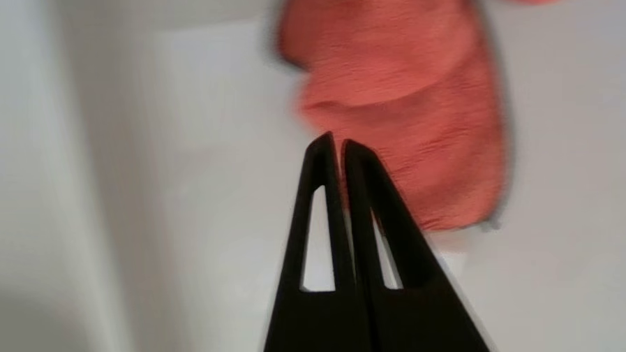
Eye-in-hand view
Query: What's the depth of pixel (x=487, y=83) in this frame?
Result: Approx. 20.2 cm.
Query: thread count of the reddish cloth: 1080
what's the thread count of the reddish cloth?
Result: 1080
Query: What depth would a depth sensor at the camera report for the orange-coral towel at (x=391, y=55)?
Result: Approx. 19.0 cm.
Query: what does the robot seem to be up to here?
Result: it looks like it's reaching toward a piece of cloth, maybe to pick it up or move it.
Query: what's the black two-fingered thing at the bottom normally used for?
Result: it's a gripper, used for grabbing and holding things.
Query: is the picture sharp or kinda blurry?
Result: it's pretty blurry overall, with soft edges on the background especially.
